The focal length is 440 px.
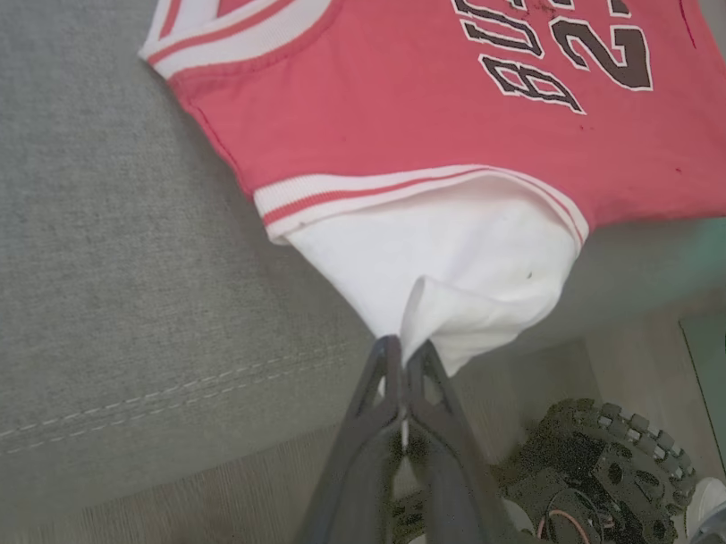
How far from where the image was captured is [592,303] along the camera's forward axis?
28.7 centimetres

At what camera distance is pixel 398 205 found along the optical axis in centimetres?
15.7

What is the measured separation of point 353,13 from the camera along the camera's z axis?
0.207 metres

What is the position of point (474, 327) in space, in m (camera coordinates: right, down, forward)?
(0.029, 0.014, 0.110)

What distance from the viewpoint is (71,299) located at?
0.153m

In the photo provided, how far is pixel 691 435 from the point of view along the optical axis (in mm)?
789

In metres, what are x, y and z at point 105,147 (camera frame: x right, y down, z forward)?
(-0.088, -0.043, 0.161)

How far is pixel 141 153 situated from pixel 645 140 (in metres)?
0.276

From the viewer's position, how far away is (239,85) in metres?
0.177

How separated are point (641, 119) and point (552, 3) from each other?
9.1 cm

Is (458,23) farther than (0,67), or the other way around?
(458,23)

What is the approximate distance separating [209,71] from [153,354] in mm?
106

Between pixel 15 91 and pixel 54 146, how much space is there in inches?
0.81

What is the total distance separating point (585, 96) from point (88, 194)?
0.256 metres

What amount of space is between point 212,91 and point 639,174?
0.742 feet

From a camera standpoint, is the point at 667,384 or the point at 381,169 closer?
the point at 381,169

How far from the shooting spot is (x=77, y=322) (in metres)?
0.154

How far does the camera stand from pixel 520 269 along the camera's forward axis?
146mm

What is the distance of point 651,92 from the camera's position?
11.17 inches

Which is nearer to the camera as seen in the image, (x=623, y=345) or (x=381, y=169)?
(x=381, y=169)

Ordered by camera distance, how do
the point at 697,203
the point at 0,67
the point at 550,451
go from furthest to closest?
the point at 550,451, the point at 697,203, the point at 0,67

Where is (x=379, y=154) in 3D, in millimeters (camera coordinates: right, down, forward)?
(7, -50, 191)

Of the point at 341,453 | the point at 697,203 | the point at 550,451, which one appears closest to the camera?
the point at 341,453
